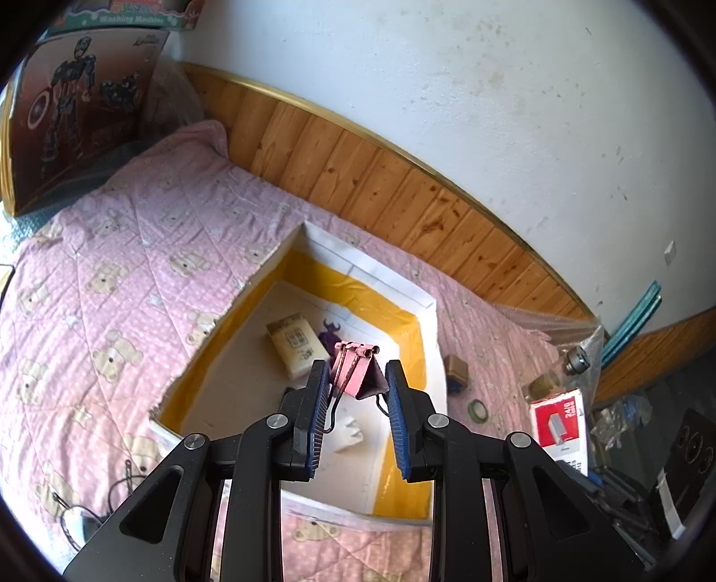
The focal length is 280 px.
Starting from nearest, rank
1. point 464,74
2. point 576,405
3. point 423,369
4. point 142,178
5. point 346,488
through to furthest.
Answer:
point 576,405 < point 346,488 < point 423,369 < point 142,178 < point 464,74

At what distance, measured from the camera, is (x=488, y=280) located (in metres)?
0.763

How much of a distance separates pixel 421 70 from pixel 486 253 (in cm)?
51.3

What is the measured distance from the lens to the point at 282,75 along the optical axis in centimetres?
47.8

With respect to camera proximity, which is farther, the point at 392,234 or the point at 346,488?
the point at 392,234

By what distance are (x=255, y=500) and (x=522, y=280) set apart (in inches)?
35.07

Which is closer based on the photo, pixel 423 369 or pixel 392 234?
pixel 423 369

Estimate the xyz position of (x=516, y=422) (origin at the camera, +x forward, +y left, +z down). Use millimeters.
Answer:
(479, -351, 272)

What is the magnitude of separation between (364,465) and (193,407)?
0.674 ft

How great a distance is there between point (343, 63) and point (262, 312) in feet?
1.838

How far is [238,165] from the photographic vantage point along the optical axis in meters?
0.625

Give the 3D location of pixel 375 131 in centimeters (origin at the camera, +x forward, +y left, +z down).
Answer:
(55.7, -4.8, -38.3)

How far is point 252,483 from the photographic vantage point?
0.053 meters

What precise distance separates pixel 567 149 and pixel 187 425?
926 mm

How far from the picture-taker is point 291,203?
0.619 meters

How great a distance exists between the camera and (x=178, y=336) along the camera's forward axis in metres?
0.280

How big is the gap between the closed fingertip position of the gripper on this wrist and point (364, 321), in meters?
0.306

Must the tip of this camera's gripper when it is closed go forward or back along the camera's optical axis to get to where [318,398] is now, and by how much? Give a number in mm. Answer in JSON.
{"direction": "back", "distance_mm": 38}

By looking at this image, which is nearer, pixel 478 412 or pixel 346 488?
pixel 346 488

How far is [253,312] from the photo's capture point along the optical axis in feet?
1.163

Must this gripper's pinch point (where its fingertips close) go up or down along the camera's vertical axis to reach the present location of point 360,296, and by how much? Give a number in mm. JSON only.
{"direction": "up", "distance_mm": 35}

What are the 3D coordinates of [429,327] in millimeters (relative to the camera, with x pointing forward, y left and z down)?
(367, -102, 41)

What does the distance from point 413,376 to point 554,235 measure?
655 millimetres

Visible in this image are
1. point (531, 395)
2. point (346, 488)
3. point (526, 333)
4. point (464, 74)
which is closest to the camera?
point (346, 488)

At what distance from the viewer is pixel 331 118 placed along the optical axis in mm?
540

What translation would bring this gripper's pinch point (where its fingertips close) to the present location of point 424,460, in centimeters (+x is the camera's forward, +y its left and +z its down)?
(-6.3, -2.0, 1.2)

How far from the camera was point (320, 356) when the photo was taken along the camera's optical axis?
33.0 centimetres
